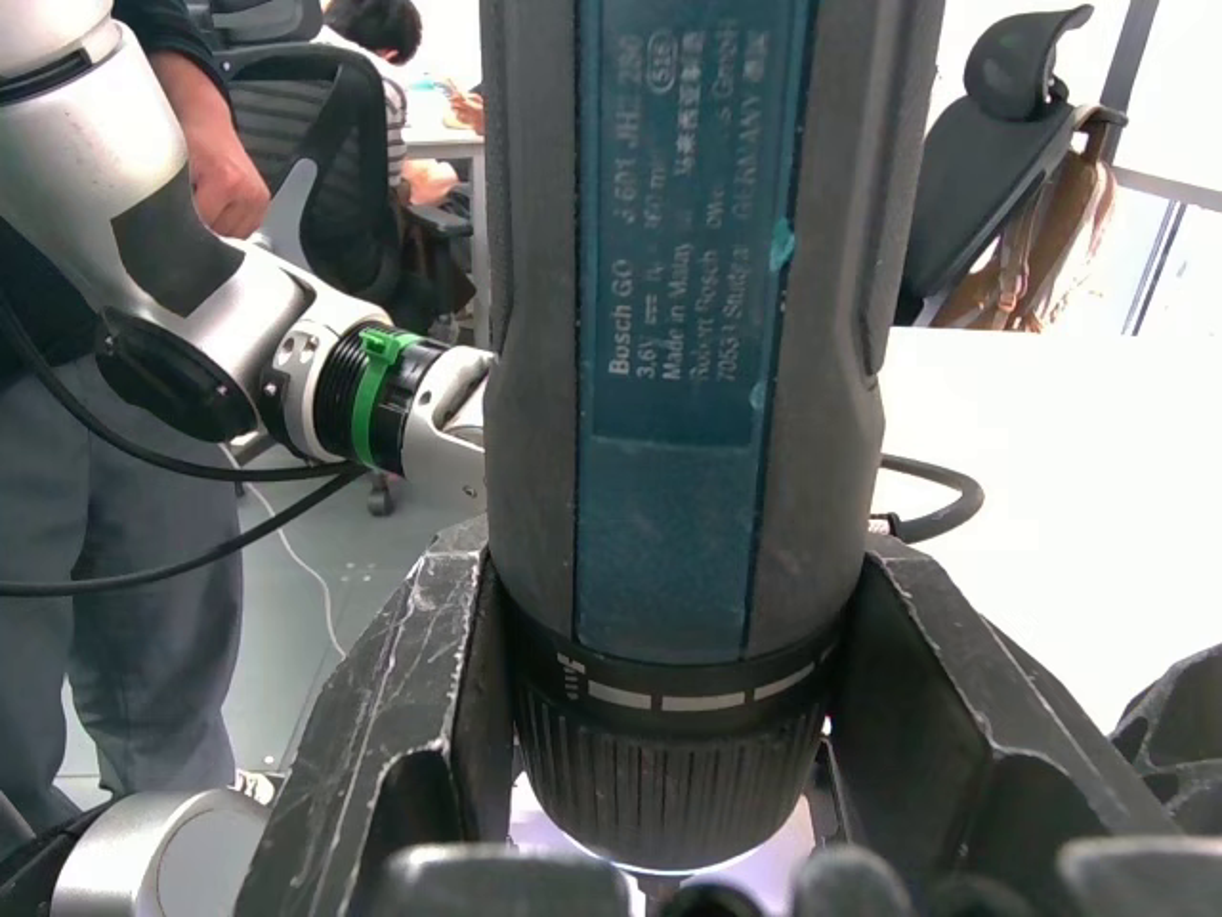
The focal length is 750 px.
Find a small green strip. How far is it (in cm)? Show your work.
Location: (384, 344)
Edge pixels: (351, 439), (392, 332)
Size in the image = sqrt((392 - 351)^2 + (439 - 332)^2) = 115 px
Actual size: about 4.2 cm
Distance = focal length * actual size / size in the image = 750 * 4.2 / 115 = 27.4 cm
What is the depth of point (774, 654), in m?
0.069
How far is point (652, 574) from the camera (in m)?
0.064
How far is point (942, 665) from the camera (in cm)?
6.1
